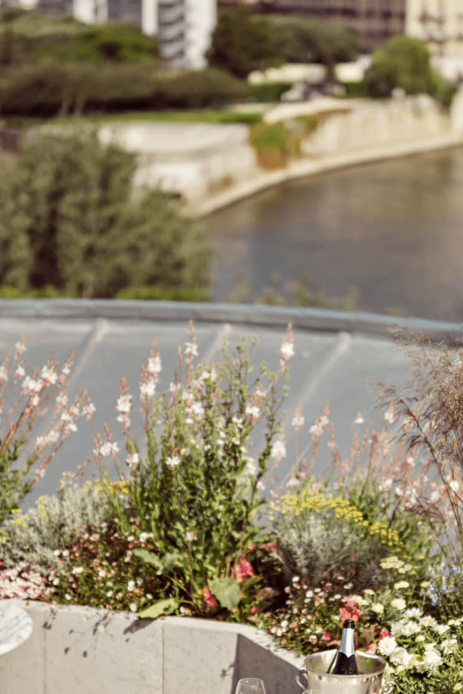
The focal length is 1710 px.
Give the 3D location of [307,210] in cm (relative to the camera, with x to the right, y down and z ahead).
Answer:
(250, -443, 5665)

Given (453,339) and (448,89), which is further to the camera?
(448,89)

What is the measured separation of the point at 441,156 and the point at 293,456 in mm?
64069

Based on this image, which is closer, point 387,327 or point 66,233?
point 387,327

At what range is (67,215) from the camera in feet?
124

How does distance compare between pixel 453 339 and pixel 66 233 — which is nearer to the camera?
pixel 453 339

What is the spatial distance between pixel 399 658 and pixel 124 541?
1258 millimetres

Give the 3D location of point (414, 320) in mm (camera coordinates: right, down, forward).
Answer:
(768, -112, 7214)

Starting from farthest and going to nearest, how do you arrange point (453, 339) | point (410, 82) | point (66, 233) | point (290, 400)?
1. point (410, 82)
2. point (66, 233)
3. point (290, 400)
4. point (453, 339)

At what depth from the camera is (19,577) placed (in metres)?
5.02

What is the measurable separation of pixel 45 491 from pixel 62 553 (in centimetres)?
141

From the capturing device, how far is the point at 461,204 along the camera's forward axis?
194ft

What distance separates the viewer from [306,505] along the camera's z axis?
487 cm

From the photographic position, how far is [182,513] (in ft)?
16.2

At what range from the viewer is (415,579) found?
14.6 feet

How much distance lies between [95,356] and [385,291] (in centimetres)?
3976

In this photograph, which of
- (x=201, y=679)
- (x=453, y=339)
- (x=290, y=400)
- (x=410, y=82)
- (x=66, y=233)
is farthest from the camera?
(x=410, y=82)

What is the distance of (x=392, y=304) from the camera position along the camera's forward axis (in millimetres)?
46013

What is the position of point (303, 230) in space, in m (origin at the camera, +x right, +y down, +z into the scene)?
(2.26, -3.62, 53.94)

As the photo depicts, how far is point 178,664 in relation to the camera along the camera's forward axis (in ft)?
15.4

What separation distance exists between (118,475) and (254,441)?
1.58 metres

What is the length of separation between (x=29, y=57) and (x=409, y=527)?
61170mm

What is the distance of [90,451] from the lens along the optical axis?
6706mm
